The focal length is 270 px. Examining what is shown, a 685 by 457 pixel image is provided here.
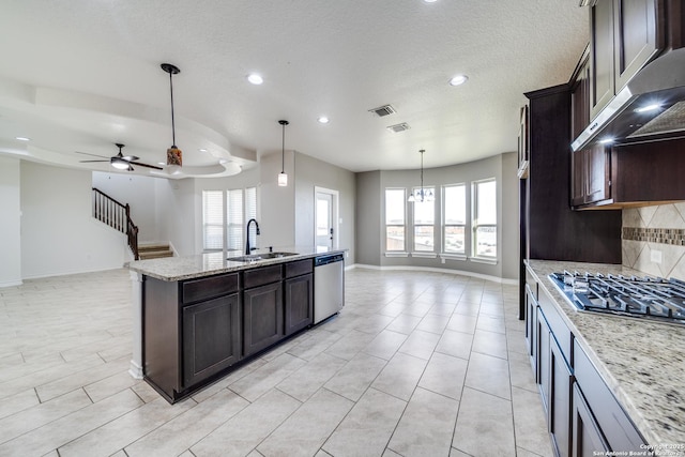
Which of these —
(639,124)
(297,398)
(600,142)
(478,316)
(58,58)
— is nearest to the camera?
(639,124)

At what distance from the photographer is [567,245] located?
2.64 m

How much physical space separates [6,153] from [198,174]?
11.0ft

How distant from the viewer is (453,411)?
6.28ft

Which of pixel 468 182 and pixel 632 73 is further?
pixel 468 182

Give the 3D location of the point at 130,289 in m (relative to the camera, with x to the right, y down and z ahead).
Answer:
(-4.31, 1.24, 5.50)

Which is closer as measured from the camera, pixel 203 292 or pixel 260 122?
pixel 203 292

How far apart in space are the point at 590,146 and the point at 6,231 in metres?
9.42

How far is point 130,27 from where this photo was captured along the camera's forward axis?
211 cm

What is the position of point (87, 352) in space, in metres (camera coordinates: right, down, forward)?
(-2.65, 1.29, 2.81)

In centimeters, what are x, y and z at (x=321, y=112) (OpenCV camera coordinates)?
(-29, -158, 372)

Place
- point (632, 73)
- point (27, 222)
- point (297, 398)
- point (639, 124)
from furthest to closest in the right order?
point (27, 222), point (297, 398), point (639, 124), point (632, 73)

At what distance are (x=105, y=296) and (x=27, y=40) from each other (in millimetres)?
4224

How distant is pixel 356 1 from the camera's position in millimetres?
1857

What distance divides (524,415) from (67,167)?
1008 centimetres

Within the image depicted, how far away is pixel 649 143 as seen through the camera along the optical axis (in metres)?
1.70

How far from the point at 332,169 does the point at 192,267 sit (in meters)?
4.99

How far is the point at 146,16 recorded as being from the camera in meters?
2.01

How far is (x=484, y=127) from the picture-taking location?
4277mm

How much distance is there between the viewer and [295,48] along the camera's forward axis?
7.74 ft

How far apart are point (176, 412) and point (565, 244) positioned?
142 inches

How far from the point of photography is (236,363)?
2449 millimetres

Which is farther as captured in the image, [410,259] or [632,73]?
[410,259]
